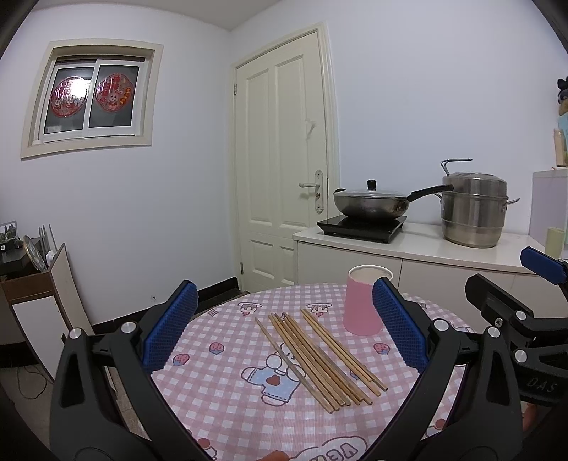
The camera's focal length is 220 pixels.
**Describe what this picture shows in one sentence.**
A gripper with blue pads reaches over a table with a pink checkered cloth holding several chopsticks and a pink cup, with a pan and a steel pot on a counter behind it.

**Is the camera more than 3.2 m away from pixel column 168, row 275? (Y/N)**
N

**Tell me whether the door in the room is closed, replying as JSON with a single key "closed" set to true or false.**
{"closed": true}

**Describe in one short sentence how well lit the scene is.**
The room is brightly and evenly lit.

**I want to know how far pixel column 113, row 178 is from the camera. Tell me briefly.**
1.08 m from the camera.

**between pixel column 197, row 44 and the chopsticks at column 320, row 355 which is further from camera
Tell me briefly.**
pixel column 197, row 44

